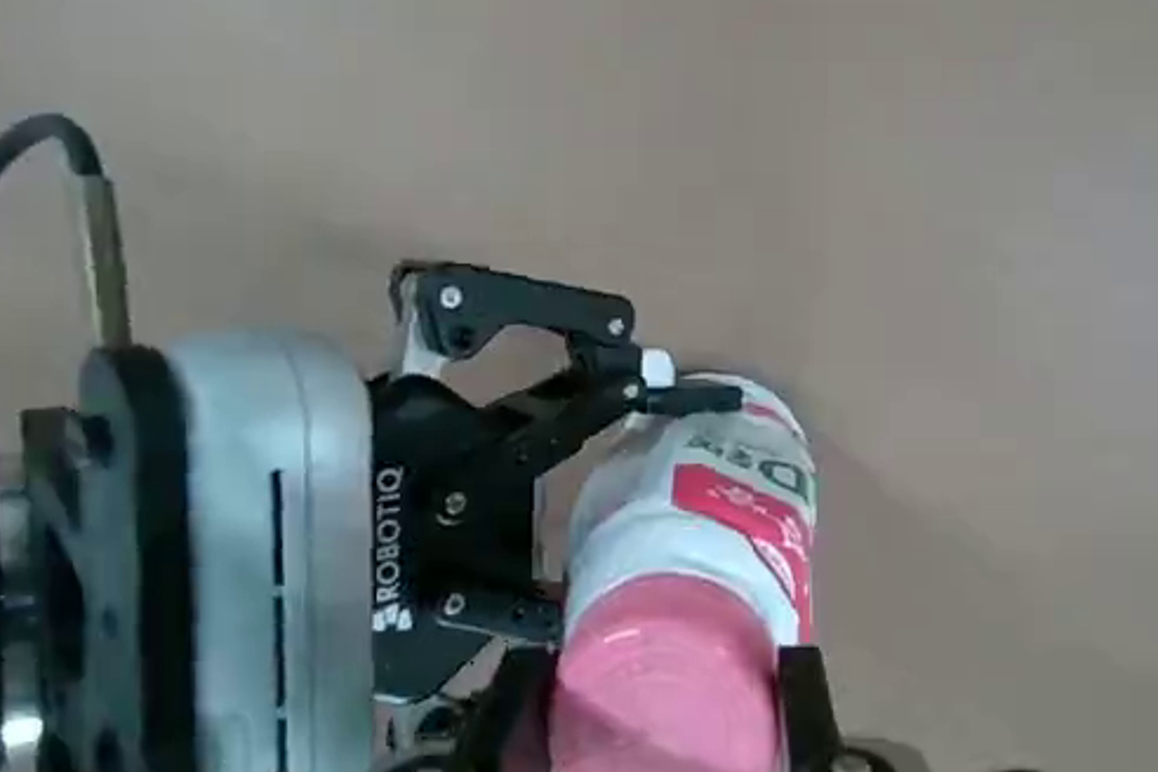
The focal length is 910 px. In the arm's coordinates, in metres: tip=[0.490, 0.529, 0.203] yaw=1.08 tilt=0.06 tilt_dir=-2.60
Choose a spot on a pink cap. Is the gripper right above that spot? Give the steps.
Pink cap: at (664, 709)
Where the gripper would land: (668, 683)
Gap right in the image ≈ 0.001 m
Gap up in the image ≈ 0.000 m
Image right, in the arm's axes = (cos(yaw), sin(yaw)) = (cos(1.08), sin(1.08)) = (0.471, 0.882)
Image up, in the arm's axes = (-sin(yaw), cos(yaw)) = (-0.882, 0.471)
Move = gap right × image right + gap up × image up = 0.001 × (0.471, 0.882) + 0.000 × (-0.882, 0.471) = (0.000, 0.001) m
Target = tip + move = (0.490, 0.529) + (0.000, 0.001) = (0.490, 0.530) m
Distance to move = √(0.000² + 0.001²) = 0.001 m
Lined up (within 0.02 m)? 0.001 < 0.02, so yes
